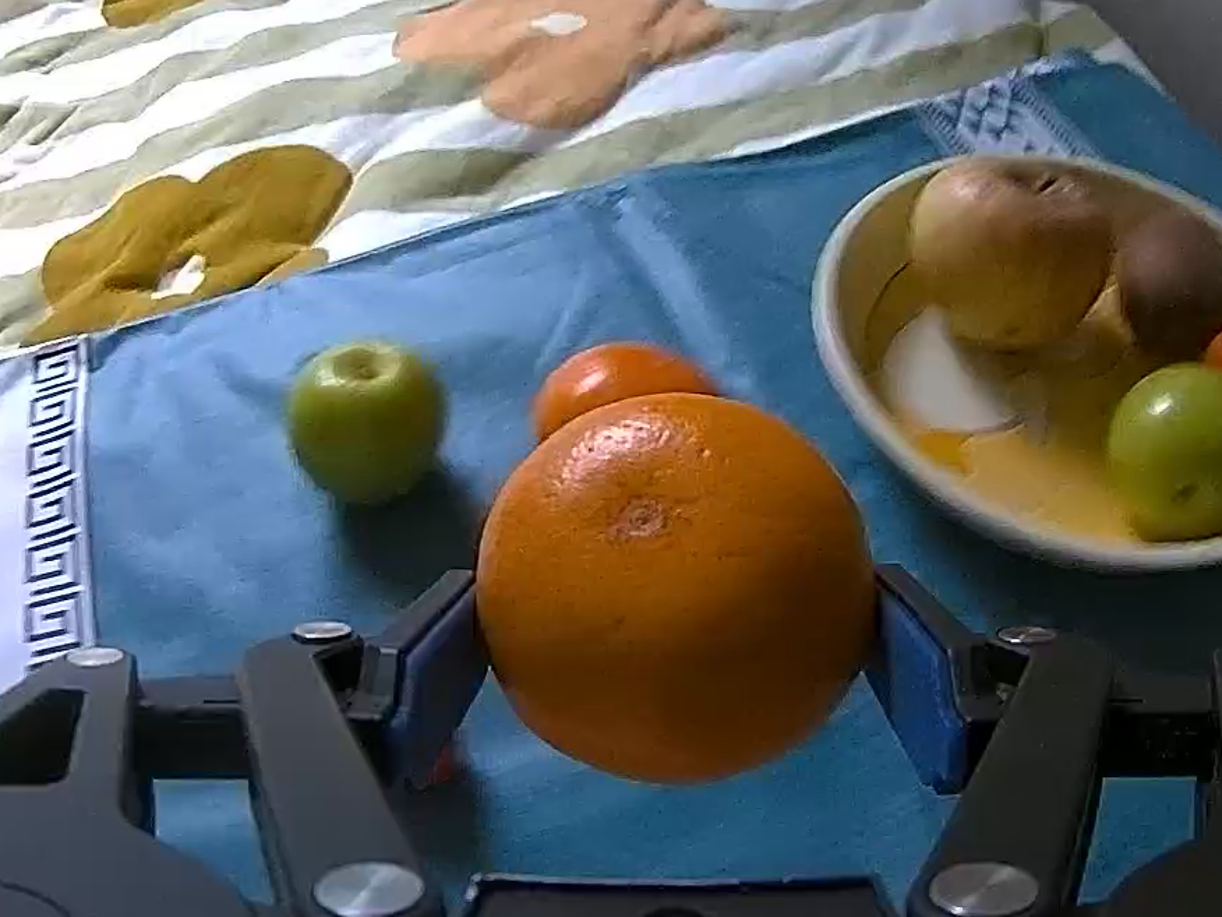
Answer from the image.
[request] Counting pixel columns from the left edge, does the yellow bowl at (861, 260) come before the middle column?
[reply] no
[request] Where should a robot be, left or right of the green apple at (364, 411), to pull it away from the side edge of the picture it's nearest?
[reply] right
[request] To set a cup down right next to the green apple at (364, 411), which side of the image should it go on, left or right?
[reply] left
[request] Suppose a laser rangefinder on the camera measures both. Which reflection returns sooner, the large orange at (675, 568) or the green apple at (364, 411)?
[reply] the large orange
